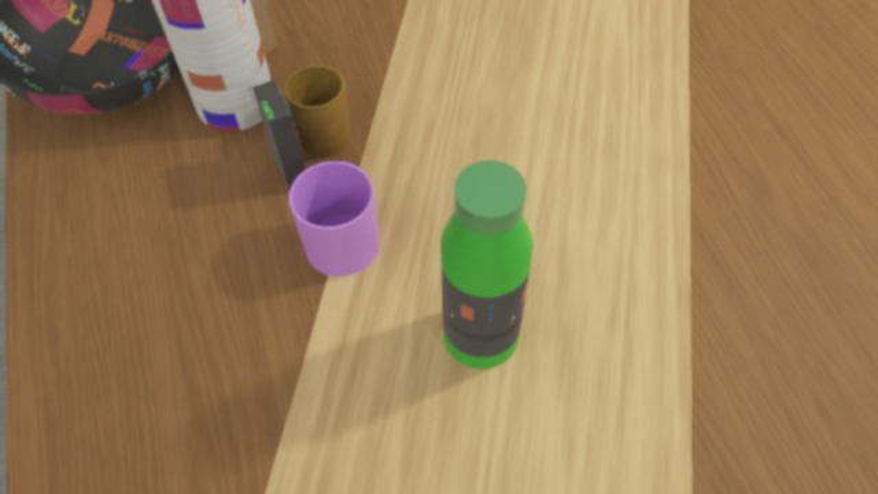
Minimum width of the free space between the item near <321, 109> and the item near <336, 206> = 44 millimetres
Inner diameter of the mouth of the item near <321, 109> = 33 millimetres
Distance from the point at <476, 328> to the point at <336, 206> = 136 millimetres
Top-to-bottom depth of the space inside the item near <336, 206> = 48 millimetres
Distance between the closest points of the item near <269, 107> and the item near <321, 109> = 5 millimetres
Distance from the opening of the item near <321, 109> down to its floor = 46 millimetres
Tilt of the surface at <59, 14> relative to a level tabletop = 47°
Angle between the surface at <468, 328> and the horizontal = 90°
